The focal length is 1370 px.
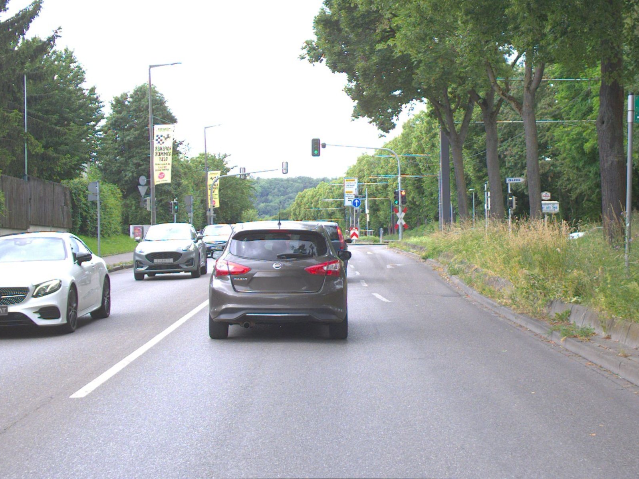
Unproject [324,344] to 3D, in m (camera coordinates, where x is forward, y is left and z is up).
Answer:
(17.05, -0.05, -1.30)

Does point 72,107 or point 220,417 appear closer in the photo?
point 220,417

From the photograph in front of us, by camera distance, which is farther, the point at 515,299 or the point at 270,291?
the point at 515,299

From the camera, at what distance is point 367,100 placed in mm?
46035

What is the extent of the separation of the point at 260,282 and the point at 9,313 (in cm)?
432

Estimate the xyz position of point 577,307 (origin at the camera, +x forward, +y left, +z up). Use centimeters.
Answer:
(1907, -360, -95)

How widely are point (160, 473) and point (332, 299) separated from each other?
836cm

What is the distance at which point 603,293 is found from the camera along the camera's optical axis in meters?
18.1

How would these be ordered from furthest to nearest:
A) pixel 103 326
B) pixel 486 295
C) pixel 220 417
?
pixel 486 295, pixel 103 326, pixel 220 417

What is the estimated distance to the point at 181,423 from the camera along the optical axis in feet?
33.7

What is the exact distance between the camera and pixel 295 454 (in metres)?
8.93

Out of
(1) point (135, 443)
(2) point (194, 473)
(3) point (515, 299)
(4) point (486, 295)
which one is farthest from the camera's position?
(4) point (486, 295)

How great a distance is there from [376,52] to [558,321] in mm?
25845

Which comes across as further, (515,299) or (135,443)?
(515,299)

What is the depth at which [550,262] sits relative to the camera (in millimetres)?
20546

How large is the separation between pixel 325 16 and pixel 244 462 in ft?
122

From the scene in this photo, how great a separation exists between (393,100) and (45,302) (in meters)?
28.8

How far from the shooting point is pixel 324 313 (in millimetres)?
16483

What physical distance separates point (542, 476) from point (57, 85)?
66485 millimetres

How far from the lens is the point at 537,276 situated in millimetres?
20870

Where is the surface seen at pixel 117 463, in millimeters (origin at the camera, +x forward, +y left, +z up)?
(8718, 1286, -1418)

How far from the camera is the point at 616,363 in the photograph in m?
14.0

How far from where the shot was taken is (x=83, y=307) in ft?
63.7
